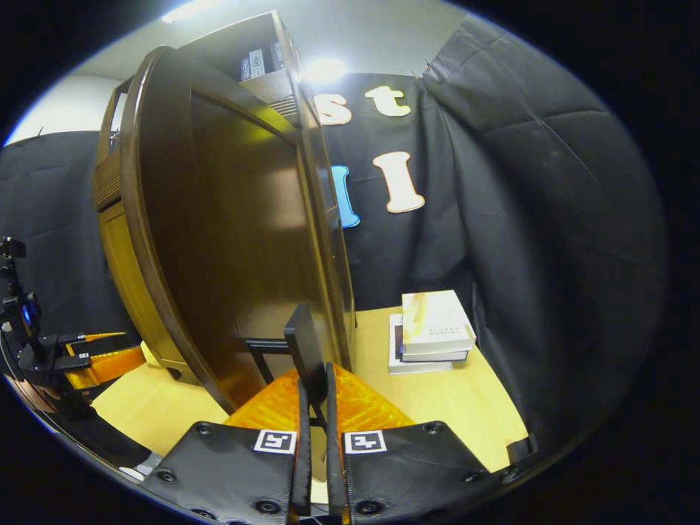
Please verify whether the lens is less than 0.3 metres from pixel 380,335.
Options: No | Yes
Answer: No
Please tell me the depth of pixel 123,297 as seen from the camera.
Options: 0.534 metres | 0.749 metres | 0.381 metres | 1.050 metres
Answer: 0.381 metres
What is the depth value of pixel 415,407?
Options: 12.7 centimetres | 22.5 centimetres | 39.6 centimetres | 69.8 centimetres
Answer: 39.6 centimetres
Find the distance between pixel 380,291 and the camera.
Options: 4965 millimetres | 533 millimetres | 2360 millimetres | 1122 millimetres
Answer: 1122 millimetres
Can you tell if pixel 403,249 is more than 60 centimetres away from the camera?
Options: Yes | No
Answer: Yes
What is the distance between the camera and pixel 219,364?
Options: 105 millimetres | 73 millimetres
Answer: 105 millimetres
